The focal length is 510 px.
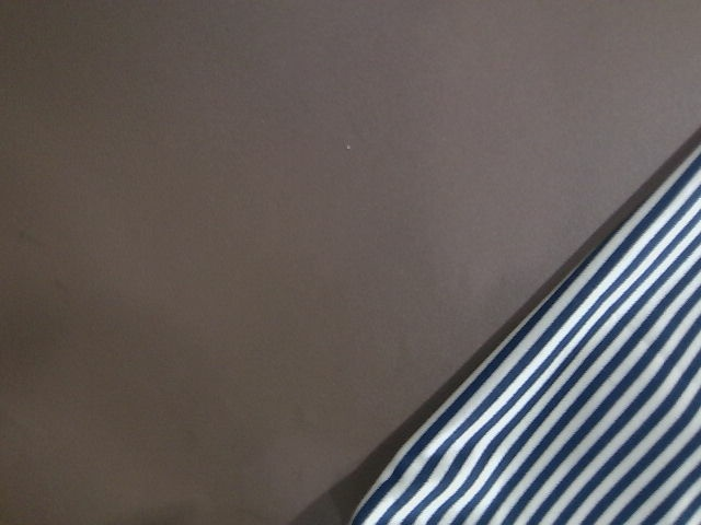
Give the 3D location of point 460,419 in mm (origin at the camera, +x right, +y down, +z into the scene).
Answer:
(35, 49, 162)

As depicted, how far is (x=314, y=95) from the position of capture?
171 mm

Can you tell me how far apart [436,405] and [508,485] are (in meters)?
0.033

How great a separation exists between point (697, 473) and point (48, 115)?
24.1cm

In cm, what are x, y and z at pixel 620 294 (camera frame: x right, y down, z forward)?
(8.8, 1.0, 16.6)

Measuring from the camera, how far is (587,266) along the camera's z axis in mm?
168

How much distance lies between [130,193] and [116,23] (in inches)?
2.30

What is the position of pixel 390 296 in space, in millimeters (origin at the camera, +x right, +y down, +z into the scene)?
(13, 10, 167)

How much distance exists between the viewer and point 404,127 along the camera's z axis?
17.1 centimetres

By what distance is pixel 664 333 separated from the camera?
165 millimetres

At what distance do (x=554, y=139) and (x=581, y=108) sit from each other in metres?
0.014

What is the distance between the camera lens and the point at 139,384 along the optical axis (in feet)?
0.536

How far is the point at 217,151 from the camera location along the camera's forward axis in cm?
16.9

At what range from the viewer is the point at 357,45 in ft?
0.567

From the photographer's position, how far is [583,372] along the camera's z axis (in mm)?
164

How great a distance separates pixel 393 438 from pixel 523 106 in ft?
0.390

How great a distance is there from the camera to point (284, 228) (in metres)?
0.168
